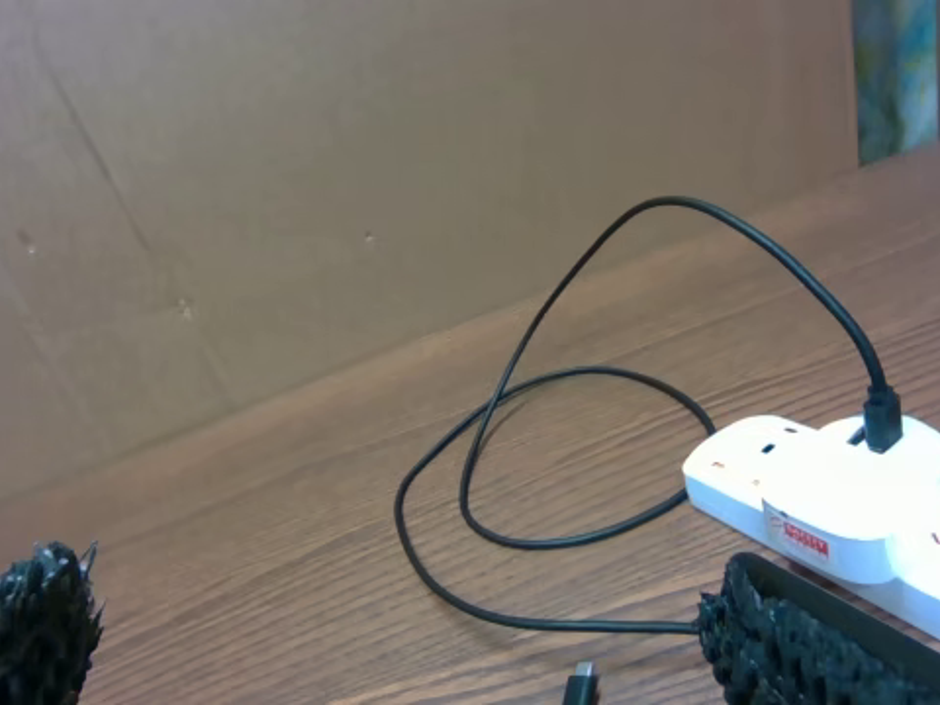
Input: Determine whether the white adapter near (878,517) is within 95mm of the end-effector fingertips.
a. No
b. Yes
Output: a
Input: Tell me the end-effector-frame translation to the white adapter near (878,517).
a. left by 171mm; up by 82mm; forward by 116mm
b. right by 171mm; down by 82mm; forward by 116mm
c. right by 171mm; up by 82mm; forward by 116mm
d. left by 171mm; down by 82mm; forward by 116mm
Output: b
